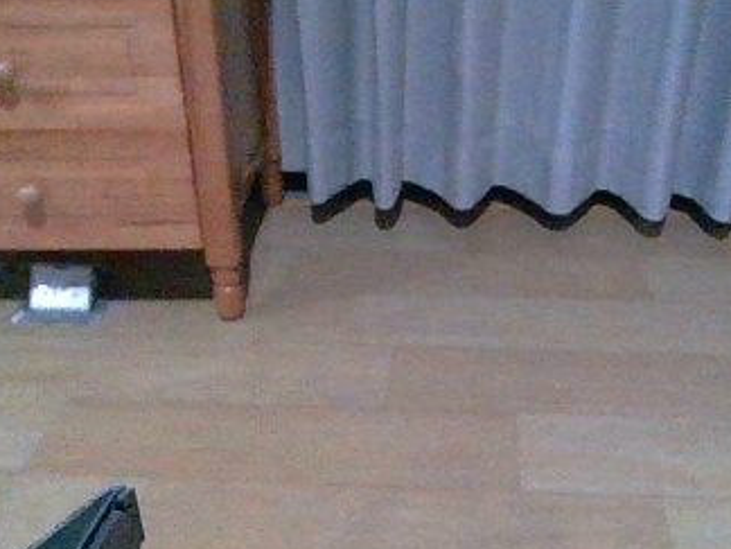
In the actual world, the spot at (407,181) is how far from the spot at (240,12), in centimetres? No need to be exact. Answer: Approx. 43 cm.
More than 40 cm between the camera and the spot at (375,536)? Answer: Yes.
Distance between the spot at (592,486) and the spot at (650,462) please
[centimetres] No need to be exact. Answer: Approx. 8 cm.
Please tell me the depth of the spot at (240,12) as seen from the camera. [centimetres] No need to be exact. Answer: Approx. 114 cm.
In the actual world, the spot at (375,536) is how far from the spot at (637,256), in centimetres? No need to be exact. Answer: Approx. 66 cm.
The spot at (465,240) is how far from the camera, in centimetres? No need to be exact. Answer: Approx. 137 cm.
